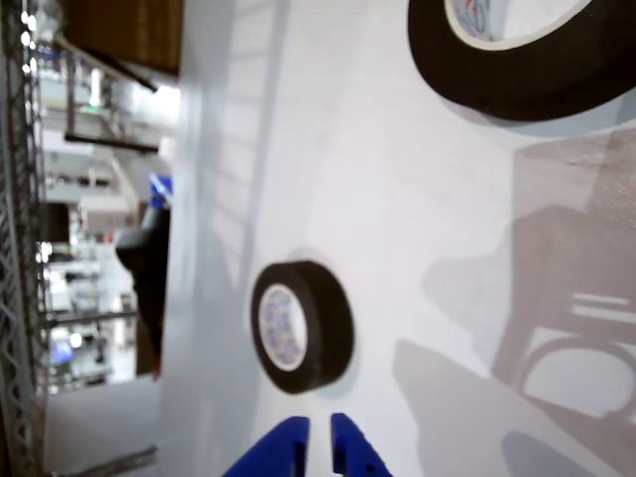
(1) Between the spot at pixel (x=345, y=42) and the spot at pixel (x=606, y=288), which is at greater depth?
Solution: The spot at pixel (x=345, y=42)
(2) Between the spot at pixel (x=433, y=424) and the spot at pixel (x=496, y=410), which is at greater depth?
Solution: The spot at pixel (x=433, y=424)
(3) Between the spot at pixel (x=551, y=418) and the spot at pixel (x=444, y=381), which is at greater depth?
Solution: The spot at pixel (x=444, y=381)
(4) How far does the spot at pixel (x=524, y=326) lie from the point of view of this shot? [m]
Solution: 0.104 meters
